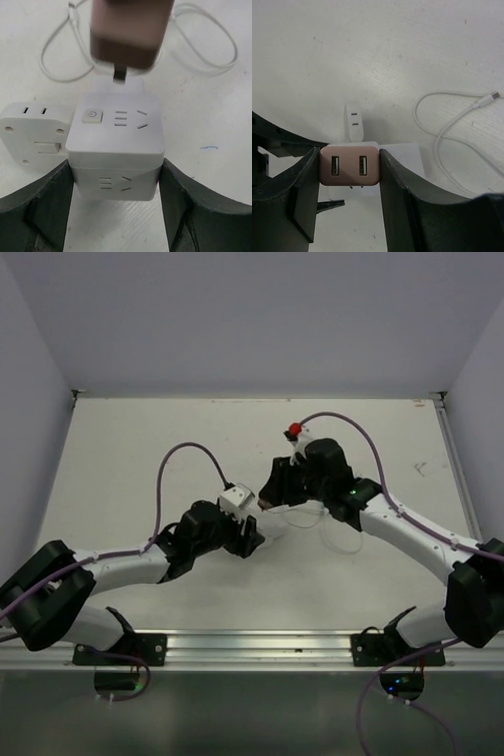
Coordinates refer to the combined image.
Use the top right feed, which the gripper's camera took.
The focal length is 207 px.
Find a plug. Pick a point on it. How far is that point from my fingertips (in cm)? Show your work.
Where the fingertips would meet: pixel (349, 154), depth ~ 14.9 cm
Plug: pixel (349, 165), depth ~ 13.2 cm
Ahead = object depth - fingertip depth = 13.2 - 14.9 = -1.7 cm
Right of the fingertips ~ 0.0 cm
Down from the fingertips ~ 0.5 cm
Total distance = sqrt(ahead**2 + right**2 + down**2) = sqrt((-1.7)**2 + 0.0**2 + 0.5**2) = 1.8 cm
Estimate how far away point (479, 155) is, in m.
0.247
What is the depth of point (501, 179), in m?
0.237
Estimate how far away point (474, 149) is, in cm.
24.9
